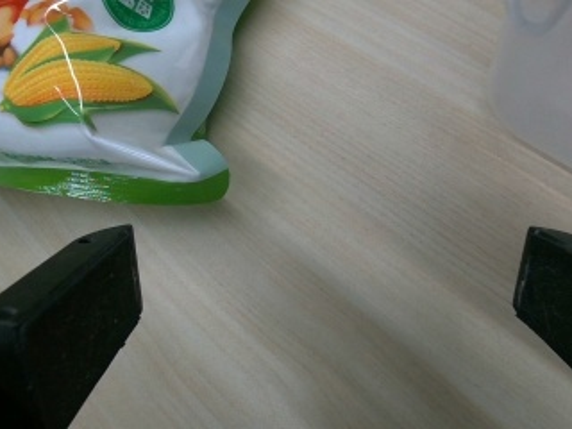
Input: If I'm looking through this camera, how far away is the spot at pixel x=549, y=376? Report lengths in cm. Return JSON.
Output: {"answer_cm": 11.6}
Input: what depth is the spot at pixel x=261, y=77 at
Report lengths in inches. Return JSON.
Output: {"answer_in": 6.5}
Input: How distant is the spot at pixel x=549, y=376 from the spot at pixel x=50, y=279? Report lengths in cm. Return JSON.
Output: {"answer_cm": 13.6}
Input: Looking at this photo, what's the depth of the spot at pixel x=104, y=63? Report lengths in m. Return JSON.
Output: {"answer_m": 0.123}
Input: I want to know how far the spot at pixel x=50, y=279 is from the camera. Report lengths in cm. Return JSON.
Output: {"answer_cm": 6.6}
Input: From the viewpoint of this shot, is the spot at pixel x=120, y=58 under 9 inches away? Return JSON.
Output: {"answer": true}
